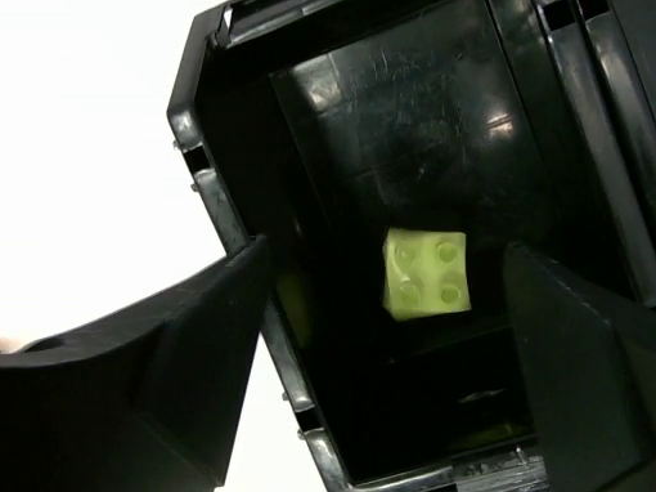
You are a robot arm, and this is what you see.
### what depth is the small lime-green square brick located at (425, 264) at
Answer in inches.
8.2 inches

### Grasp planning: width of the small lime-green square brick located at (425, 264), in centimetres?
3.3 centimetres

